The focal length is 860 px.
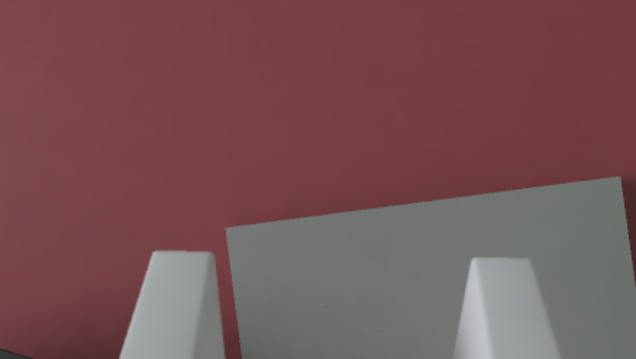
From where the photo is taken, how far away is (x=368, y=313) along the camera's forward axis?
0.601ft

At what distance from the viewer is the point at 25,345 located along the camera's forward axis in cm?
19.0

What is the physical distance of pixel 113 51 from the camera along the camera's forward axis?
19.2cm

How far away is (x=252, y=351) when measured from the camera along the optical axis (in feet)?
0.601

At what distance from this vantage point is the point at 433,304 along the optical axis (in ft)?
0.601

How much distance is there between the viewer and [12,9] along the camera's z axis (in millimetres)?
192

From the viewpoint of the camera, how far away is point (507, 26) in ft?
0.628
